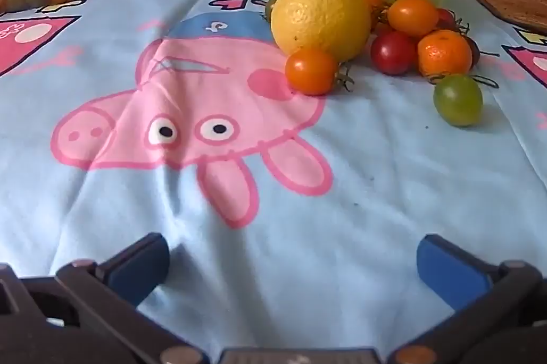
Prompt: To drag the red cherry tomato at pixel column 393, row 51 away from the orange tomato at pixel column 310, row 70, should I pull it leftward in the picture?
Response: no

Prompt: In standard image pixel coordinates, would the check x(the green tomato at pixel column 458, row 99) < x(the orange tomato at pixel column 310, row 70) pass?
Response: no

